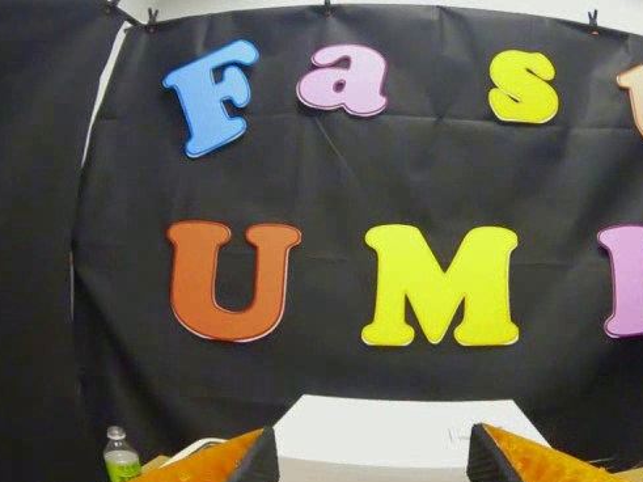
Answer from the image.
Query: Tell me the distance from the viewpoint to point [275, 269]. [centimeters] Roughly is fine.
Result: Approximately 93 cm
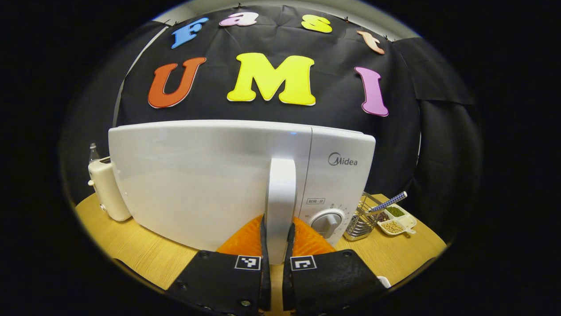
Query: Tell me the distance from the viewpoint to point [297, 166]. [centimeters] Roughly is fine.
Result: Approximately 13 cm
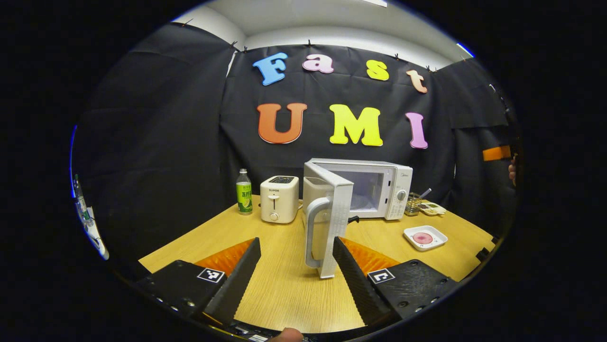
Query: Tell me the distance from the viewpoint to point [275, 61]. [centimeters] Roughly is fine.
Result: Approximately 83 cm
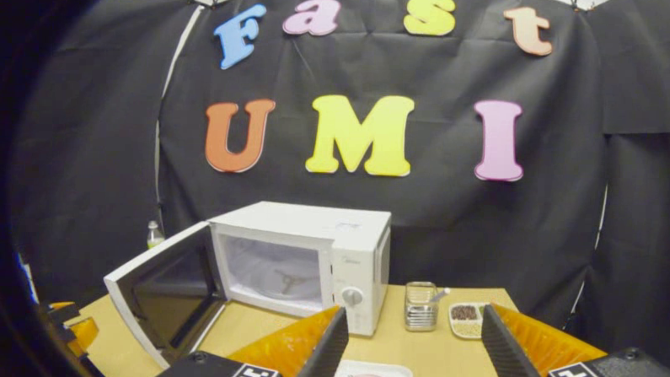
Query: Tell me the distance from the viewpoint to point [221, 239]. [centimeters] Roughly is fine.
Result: Approximately 62 cm
